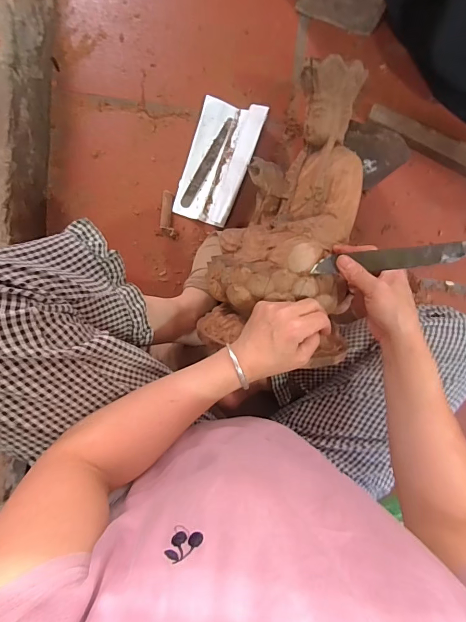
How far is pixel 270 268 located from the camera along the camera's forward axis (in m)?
0.47

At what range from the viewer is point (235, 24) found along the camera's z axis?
2.177 ft

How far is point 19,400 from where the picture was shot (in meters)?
0.34

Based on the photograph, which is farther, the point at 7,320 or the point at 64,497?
the point at 7,320

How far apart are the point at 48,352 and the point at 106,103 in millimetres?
532

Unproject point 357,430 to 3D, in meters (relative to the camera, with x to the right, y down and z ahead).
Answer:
(0.171, 0.164, 0.514)

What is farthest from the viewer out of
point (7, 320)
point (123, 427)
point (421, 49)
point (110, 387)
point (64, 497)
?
point (421, 49)

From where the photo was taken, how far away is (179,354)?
2.108 feet

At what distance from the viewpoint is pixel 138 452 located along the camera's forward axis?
1.192ft

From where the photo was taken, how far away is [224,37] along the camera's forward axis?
0.66 metres

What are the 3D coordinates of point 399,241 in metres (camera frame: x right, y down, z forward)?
(0.300, -0.125, 0.677)

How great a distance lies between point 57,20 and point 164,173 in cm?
32.5

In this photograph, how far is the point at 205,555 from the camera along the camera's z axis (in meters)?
0.21

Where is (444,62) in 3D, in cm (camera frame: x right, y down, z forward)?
(31.9, -37.4, 56.4)

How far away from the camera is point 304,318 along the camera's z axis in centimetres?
41.3

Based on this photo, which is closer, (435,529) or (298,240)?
(435,529)

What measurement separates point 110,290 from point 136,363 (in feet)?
0.31

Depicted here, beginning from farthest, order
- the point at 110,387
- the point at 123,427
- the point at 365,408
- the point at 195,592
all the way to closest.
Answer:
the point at 365,408
the point at 110,387
the point at 123,427
the point at 195,592

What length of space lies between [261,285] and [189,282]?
0.20m

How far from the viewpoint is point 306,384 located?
0.61 m

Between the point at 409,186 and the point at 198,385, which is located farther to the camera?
the point at 409,186

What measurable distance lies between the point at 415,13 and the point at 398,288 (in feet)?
1.46

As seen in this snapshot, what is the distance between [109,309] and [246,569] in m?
0.31
